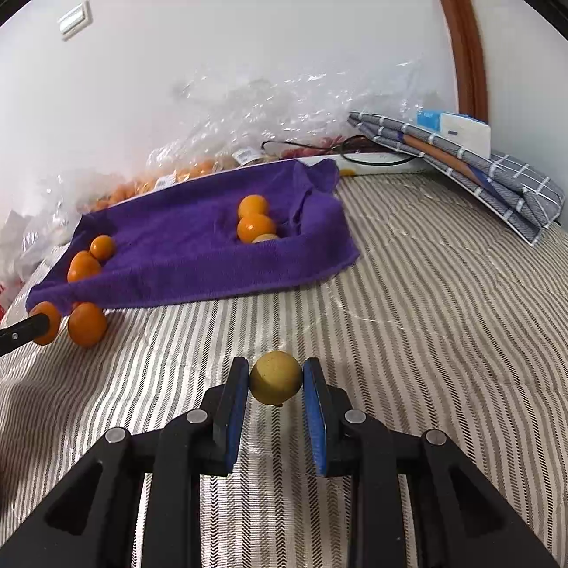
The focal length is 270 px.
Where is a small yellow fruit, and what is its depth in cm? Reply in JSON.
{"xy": [275, 378], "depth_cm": 10.8}
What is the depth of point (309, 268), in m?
0.187
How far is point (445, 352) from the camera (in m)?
0.135
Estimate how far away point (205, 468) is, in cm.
6.0
